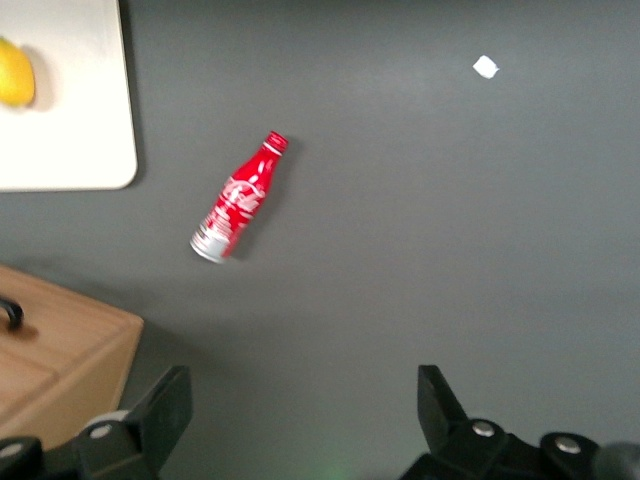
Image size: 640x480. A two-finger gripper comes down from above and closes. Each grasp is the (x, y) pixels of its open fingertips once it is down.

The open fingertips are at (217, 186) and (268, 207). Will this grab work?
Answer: Yes

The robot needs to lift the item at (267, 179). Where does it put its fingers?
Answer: [[220, 180], [267, 210]]

